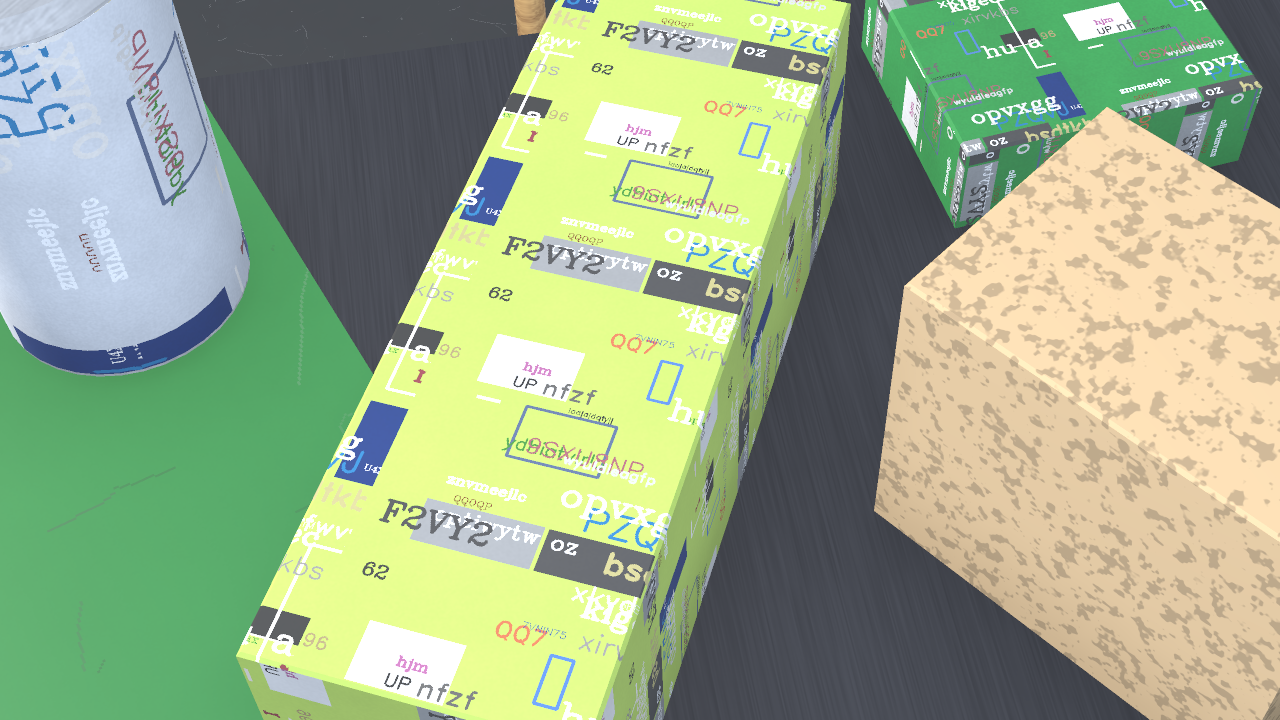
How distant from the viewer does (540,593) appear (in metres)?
0.355

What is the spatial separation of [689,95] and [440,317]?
8.6 centimetres

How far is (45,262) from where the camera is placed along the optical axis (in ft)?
1.434

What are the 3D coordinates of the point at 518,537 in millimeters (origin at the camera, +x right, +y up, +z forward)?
(-24, -35, 363)

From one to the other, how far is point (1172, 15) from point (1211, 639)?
8.00 inches

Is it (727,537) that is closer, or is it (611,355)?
(611,355)

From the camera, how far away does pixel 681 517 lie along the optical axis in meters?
0.377

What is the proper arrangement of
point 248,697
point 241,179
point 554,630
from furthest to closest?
point 241,179 > point 248,697 > point 554,630

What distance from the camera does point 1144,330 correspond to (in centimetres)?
36.8

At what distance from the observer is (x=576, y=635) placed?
1.145 feet

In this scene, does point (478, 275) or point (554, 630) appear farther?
point (478, 275)

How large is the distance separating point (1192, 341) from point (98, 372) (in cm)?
27.1

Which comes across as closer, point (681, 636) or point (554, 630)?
point (554, 630)

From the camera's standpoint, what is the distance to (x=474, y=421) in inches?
14.95

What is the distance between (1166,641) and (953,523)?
57 mm

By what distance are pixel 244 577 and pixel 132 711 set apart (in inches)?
1.61

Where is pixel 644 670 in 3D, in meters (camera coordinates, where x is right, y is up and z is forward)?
(0.001, -0.063, 0.375)

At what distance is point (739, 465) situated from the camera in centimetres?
44.3

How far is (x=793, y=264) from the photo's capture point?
18.00 inches

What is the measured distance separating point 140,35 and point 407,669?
158mm

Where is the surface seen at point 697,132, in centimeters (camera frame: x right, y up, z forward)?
(1.3, 5.3, 42.7)

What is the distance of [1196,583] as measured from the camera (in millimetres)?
366

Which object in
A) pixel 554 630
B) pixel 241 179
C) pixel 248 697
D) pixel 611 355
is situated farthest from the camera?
pixel 241 179
